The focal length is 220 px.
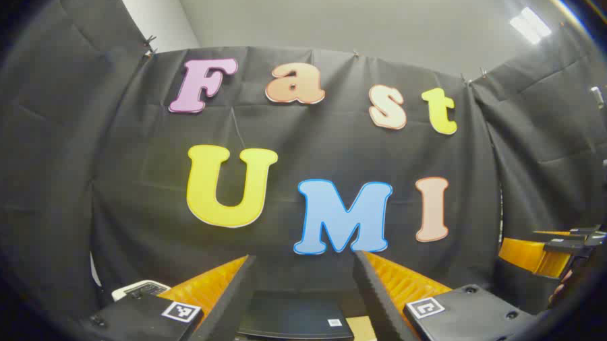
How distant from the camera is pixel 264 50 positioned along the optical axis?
0.894 m

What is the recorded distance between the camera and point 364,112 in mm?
845

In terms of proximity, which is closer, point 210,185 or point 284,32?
point 210,185

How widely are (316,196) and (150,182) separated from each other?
659 mm

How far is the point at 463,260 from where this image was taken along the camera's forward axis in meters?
0.728

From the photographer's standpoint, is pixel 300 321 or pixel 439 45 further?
pixel 439 45

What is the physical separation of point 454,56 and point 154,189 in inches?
122.12

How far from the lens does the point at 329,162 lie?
0.795 m

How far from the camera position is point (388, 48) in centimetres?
195.9

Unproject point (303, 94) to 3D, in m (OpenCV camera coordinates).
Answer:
(0.002, -0.361, 0.845)

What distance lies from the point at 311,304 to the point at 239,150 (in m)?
0.661

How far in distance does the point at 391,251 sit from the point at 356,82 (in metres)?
0.825

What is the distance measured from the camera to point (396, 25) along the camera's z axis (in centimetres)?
162.0

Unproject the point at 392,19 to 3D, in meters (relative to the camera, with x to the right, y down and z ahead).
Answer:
(0.938, -1.755, 1.566)

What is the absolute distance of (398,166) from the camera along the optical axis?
0.809 metres

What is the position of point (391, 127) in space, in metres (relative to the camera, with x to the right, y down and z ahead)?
(0.371, -0.204, 0.836)

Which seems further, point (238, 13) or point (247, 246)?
point (238, 13)

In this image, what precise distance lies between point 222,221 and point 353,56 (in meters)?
1.017

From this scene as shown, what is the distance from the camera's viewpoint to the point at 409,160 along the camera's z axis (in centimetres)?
81.7

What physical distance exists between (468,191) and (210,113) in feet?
3.944

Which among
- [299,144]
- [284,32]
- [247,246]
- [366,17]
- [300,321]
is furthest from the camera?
[284,32]

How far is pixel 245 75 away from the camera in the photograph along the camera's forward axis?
85.7cm

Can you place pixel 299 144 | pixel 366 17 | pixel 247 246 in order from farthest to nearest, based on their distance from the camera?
pixel 366 17
pixel 299 144
pixel 247 246
